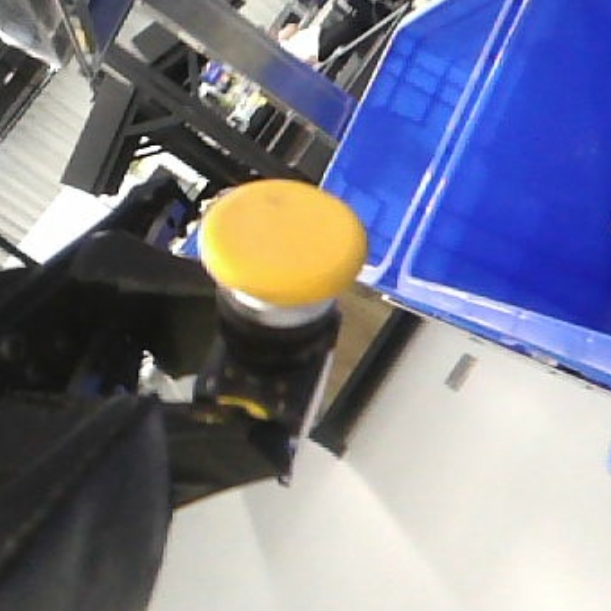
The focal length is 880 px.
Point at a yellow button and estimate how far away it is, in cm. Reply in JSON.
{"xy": [283, 243], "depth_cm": 19.6}
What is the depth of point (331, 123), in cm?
112.5
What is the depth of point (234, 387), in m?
0.213
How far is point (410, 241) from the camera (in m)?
0.685
